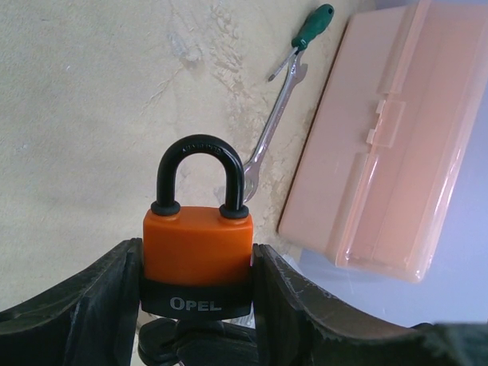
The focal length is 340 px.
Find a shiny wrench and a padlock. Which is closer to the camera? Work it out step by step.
Shiny wrench: at (296, 69), depth ≈ 46.4 cm
Padlock: at (197, 238), depth ≈ 12.5 cm
Compare the depths: 12.5 < 46.4
Closer to the camera: padlock
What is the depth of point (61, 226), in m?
0.247
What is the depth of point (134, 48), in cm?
25.7
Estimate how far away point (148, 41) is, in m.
0.266
